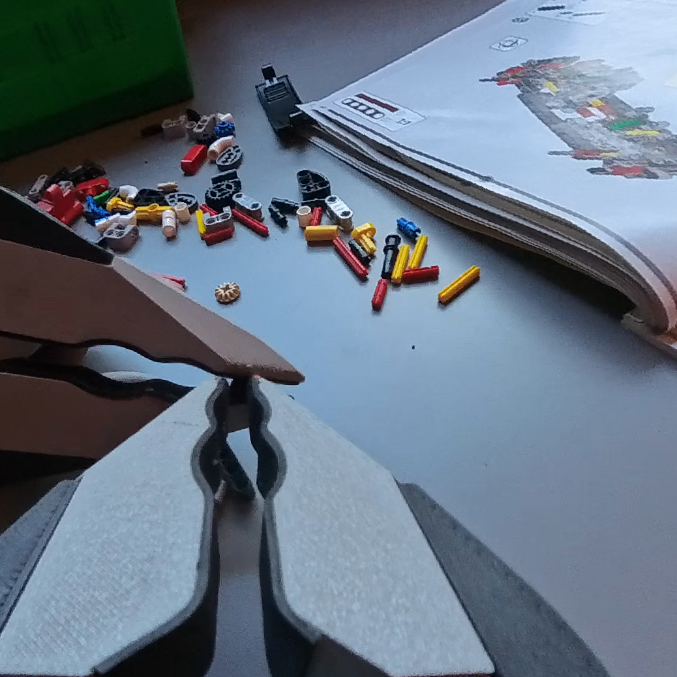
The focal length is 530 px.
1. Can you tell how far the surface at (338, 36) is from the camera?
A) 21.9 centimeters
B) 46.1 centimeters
B
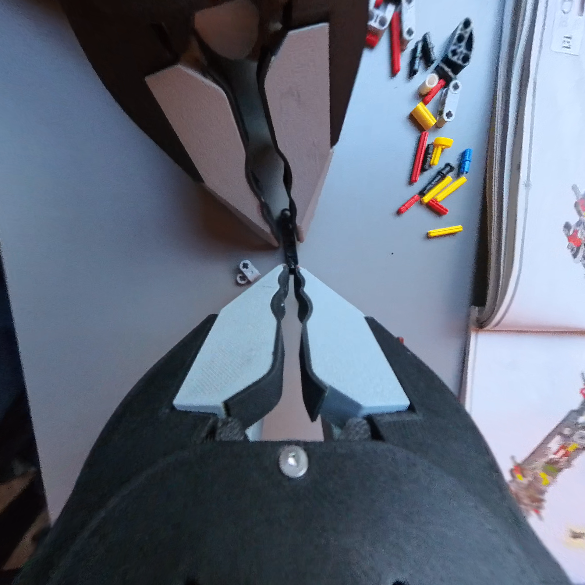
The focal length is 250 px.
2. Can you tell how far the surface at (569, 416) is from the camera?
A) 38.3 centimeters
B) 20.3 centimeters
B
